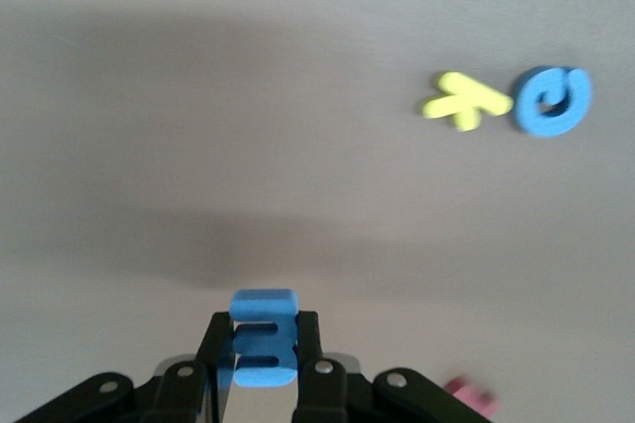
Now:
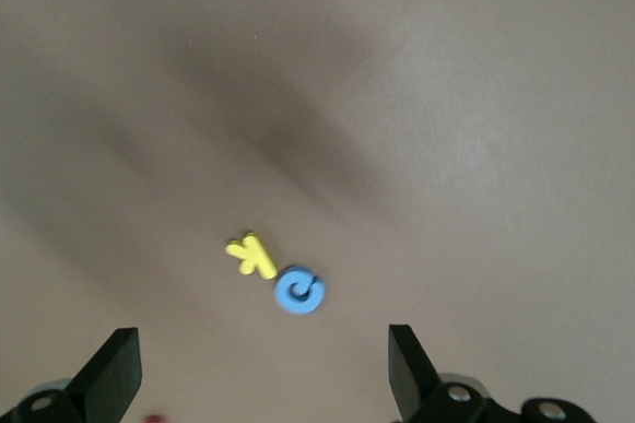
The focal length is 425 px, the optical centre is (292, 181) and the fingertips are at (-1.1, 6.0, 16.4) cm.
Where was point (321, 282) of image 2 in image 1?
[578, 69]
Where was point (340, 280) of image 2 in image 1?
[600, 52]
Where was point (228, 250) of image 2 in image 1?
[429, 114]
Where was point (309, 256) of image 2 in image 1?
[539, 45]
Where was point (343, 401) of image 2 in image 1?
out of view
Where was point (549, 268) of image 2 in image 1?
out of view
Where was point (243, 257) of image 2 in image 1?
[453, 110]
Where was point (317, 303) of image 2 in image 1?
[588, 98]
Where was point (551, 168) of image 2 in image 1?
out of view
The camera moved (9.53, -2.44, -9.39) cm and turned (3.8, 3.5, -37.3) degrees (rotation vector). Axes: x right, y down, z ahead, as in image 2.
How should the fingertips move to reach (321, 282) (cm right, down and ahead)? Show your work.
Same point in image 1: (578, 69)
Lens distortion: small
Corrected for the turn = (578, 69) rotated by (-3.8, -3.5, 37.3) degrees = (543, 280)
Parallax in x = 543 - 321 = 222 px
Pixels from centre = 543 - 292 = 251 px
Depth = (focal length * move right - pixels from centre * move ahead) / parallax = (425 * 9.53 - 251 * (-9.39)) / 222 = (4050.25 - (-2356.89)) / 222 = 6407.14 / 222 = 28.9 cm
Right of the camera = (x - centre x) * depth / focal length = (321 - 292) * 28.9 / 425 = 2.0 cm
Down from the camera = (y - centre y) * depth / focal length = (282 - 181) * 28.9 / 425 = 6.9 cm
From the fingertips = (right, down, depth) - fingertips = (2.0, 6.9, 28.9) - (-1.1, 6.0, 16.4) = (3.1, 0.9, 12.5) cm
Between the fingers? no
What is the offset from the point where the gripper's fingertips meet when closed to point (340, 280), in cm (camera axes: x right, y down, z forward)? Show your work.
Same point in image 1: (600, 52)
Lens distortion: small
Corrected for the turn = (600, 52) rotated by (-3.8, -3.5, 37.3) degrees = (568, 279)
Parallax in x = 568 - 340 = 228 px
Pixels from centre = 568 - 292 = 276 px
Depth = (focal length * move right - pixels from centre * move ahead) / parallax = (425 * 9.53 - 276 * (-9.39)) / 228 = (4050.25 - (-2591.64)) / 228 = 6641.89 / 228 = 29.1 cm
Right of the camera = (x - centre x) * depth / focal length = (340 - 292) * 29.1 / 425 = 3.3 cm
Down from the camera = (y - centre y) * depth / focal length = (280 - 181) * 29.1 / 425 = 6.8 cm
From the fingertips = (right, down, depth) - fingertips = (3.3, 6.8, 29.1) - (-1.1, 6.0, 16.4) = (4.4, 0.8, 12.7) cm
Between the fingers? no
